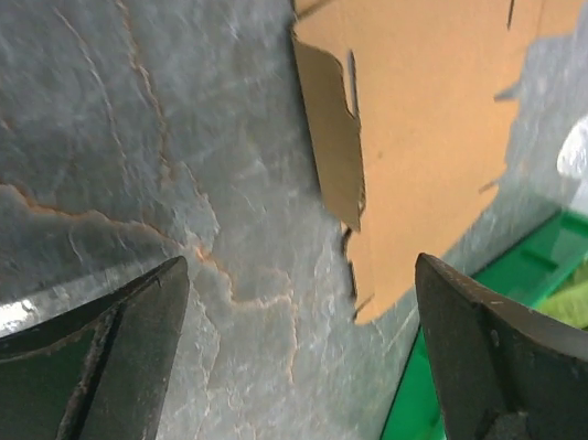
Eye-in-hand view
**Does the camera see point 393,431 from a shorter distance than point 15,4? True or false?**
False

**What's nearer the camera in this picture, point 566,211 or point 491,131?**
Point 491,131

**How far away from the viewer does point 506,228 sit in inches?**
About 16.5 inches

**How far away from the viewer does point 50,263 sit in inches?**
About 5.0 inches

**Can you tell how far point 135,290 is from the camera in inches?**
About 4.5 inches

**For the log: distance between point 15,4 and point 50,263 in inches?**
About 2.7 inches

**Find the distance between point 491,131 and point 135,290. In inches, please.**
About 10.1 inches

